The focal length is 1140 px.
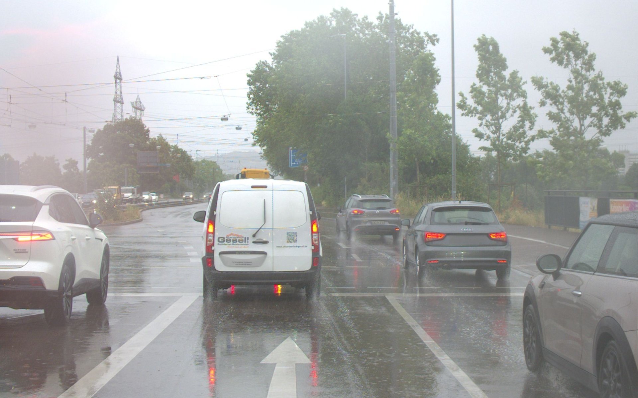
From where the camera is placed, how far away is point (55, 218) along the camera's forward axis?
1303cm

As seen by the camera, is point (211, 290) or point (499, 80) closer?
point (211, 290)

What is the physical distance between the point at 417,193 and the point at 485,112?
20.0 meters

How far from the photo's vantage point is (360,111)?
75013mm

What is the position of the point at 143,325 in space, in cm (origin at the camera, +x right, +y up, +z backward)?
(-204, -153, -1339)

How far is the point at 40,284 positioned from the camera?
1236cm

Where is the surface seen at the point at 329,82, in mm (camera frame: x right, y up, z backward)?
(873, 7724, -78641)

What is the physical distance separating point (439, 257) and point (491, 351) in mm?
1852

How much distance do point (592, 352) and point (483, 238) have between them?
38.5ft

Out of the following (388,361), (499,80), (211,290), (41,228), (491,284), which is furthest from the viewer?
(499,80)

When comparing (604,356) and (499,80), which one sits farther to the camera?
(499,80)

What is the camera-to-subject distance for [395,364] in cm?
1043

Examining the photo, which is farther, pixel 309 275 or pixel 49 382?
pixel 309 275

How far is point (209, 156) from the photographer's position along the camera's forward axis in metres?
16.0

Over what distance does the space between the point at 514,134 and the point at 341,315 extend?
3569cm

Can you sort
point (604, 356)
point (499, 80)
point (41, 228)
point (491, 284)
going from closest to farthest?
point (604, 356), point (41, 228), point (491, 284), point (499, 80)

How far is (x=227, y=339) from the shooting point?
16.0 metres

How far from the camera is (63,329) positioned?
12.7m

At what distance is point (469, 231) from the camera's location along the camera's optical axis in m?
19.8

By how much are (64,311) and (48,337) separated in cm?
38

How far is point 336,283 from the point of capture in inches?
774

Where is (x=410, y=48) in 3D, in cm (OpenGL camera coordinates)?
(654, 1025, -7990)

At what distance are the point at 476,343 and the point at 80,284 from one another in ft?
29.1
